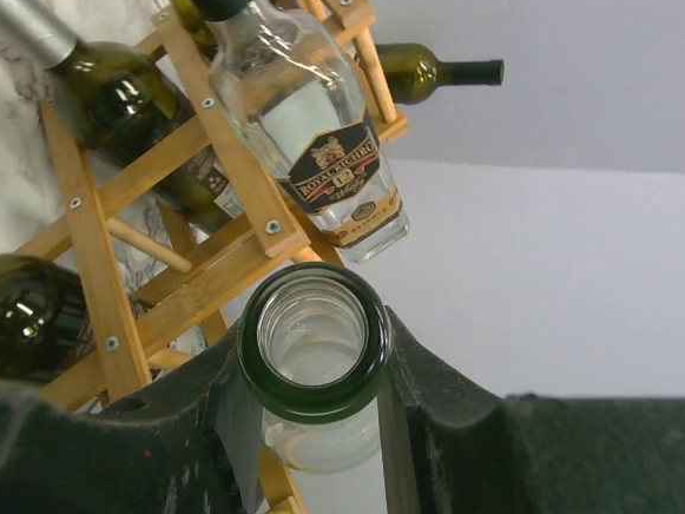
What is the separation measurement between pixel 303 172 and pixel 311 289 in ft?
0.465

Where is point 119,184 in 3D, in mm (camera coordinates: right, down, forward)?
(-142, -46, 294)

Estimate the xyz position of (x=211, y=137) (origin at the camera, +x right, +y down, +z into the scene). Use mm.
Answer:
(-77, -70, 271)

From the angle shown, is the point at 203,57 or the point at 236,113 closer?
the point at 236,113

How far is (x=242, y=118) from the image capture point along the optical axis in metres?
0.225

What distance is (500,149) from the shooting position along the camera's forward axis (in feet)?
2.245

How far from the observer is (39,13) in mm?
245

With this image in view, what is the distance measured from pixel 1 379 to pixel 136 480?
269mm

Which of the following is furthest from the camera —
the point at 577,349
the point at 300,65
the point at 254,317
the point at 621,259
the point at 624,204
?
the point at 624,204

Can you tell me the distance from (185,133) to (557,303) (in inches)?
16.26

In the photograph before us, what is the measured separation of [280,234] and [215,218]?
0.614 ft

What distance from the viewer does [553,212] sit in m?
0.606

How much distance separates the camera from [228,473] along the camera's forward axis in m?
0.082

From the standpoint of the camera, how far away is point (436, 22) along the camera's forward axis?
0.599 m

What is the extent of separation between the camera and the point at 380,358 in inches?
4.48

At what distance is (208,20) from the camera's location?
0.634 feet

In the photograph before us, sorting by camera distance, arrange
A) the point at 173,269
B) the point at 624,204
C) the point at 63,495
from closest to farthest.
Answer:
1. the point at 63,495
2. the point at 173,269
3. the point at 624,204

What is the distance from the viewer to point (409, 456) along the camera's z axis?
0.216 ft

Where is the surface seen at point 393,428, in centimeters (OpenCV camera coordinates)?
(1.0, 3.2, 8.7)

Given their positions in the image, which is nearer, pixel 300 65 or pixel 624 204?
pixel 300 65

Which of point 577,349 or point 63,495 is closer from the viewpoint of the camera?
point 63,495

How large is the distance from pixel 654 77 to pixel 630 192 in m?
0.146

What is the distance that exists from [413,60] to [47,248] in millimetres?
440
